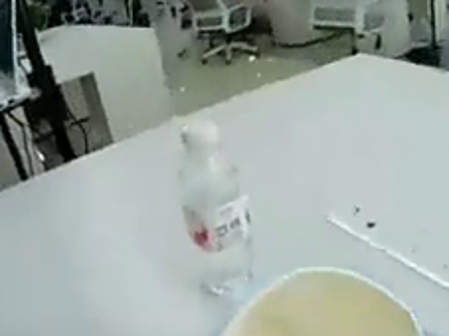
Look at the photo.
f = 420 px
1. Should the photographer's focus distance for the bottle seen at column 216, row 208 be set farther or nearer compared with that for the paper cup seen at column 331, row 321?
Farther.
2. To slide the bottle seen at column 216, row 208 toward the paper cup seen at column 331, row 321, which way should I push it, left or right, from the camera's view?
Right.
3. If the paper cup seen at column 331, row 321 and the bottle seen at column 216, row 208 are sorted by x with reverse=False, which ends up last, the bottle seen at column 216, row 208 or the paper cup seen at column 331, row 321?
The paper cup.
